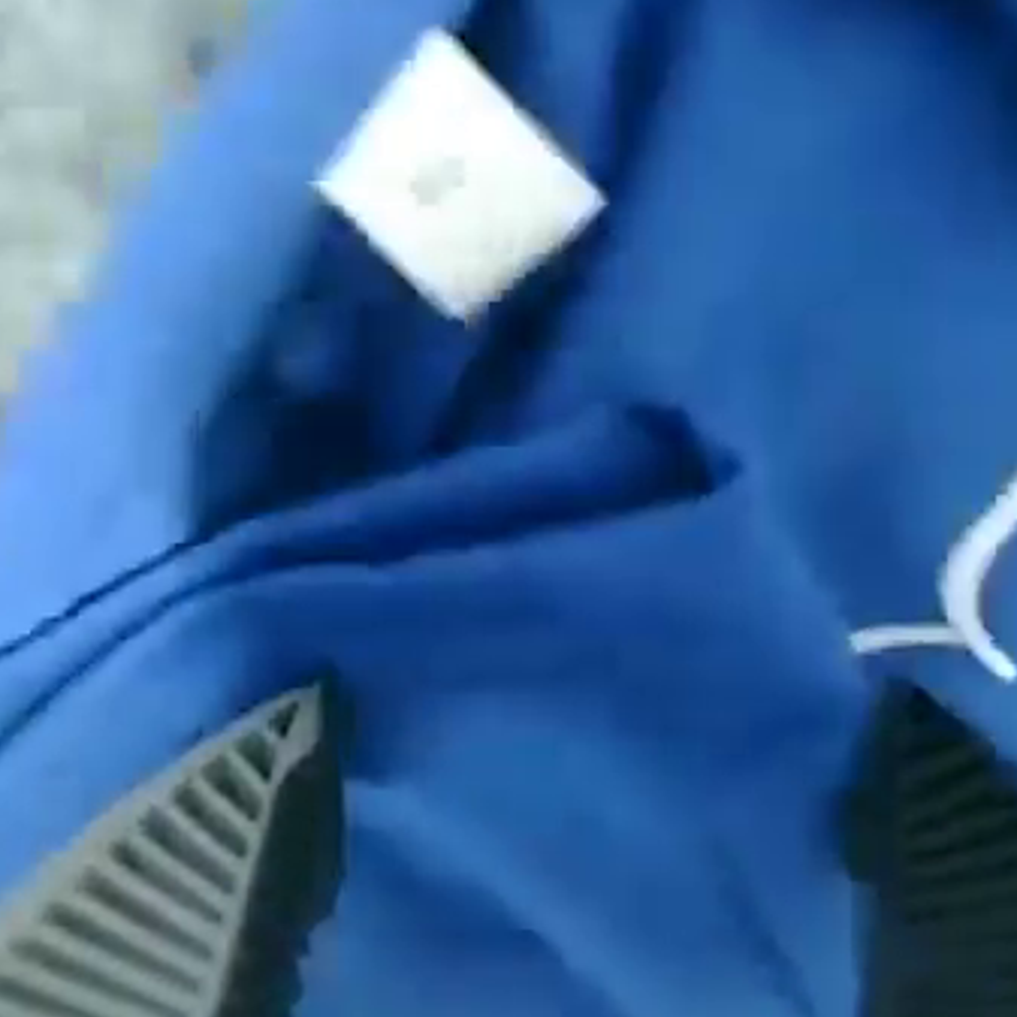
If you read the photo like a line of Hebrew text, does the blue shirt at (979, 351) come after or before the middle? before
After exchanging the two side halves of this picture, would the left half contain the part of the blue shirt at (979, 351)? yes
